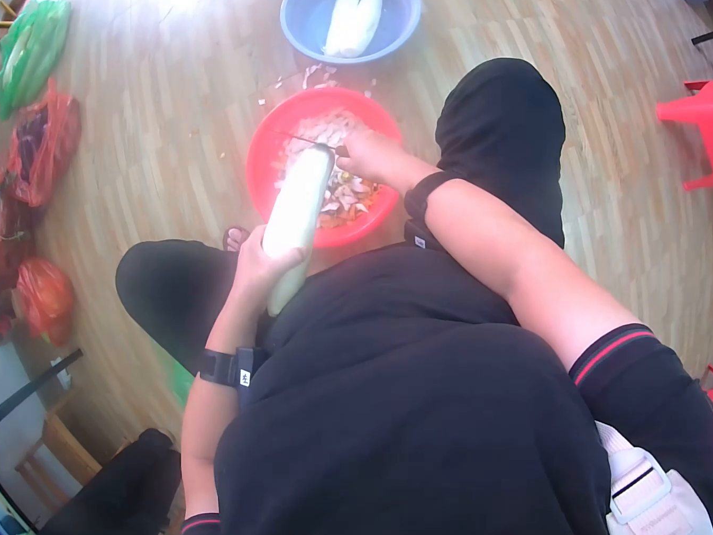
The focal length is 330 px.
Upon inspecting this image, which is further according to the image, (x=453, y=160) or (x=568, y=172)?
(x=568, y=172)

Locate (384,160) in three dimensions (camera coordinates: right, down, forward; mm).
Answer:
(32, -129, 378)

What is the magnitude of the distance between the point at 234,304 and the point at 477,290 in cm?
25.8

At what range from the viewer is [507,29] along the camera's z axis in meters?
0.623

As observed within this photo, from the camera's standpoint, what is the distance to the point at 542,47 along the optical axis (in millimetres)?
625

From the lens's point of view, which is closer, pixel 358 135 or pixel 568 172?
pixel 358 135

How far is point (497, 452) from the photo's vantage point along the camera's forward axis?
0.131 meters

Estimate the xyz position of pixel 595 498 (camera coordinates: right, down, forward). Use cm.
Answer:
(12.2, 13.3, 10.7)

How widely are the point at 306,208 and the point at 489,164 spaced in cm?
23.1

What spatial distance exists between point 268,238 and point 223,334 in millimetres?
131

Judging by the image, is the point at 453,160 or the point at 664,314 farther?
the point at 664,314

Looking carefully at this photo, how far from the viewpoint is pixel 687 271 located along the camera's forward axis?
0.765 m

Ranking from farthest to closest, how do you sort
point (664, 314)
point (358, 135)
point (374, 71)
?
1. point (664, 314)
2. point (374, 71)
3. point (358, 135)

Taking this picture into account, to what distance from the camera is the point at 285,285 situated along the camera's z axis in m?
0.393

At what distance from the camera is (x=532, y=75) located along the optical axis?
0.925ft

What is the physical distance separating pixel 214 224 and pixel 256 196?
0.167 meters

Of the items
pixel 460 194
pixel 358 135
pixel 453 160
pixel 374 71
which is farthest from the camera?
pixel 374 71

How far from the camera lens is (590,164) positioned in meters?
0.701

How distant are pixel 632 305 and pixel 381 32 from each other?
1141 millimetres

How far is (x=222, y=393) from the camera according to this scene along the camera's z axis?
30.6 centimetres

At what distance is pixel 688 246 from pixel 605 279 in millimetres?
509

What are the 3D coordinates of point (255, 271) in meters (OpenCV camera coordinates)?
(-0.116, 0.005, 0.363)

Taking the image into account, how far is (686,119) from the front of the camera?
0.633 m
